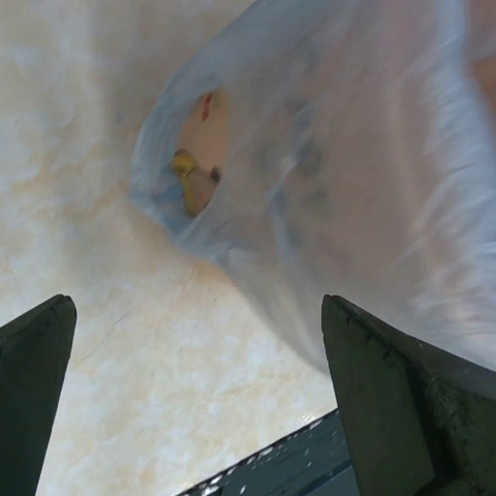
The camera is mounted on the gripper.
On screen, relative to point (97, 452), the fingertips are higher.
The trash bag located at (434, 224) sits 13.0 cm from the camera.
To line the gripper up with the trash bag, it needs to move 7.0 cm right.
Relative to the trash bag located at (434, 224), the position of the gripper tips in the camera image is lower.
